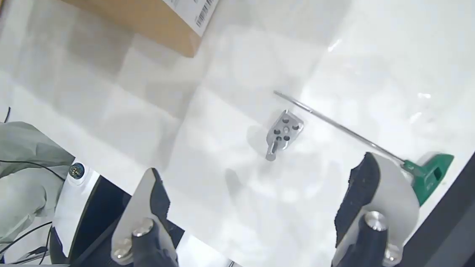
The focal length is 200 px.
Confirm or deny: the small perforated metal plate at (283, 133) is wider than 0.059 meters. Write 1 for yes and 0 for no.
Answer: 0
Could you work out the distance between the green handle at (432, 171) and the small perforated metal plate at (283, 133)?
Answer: Close to 0.15 meters.
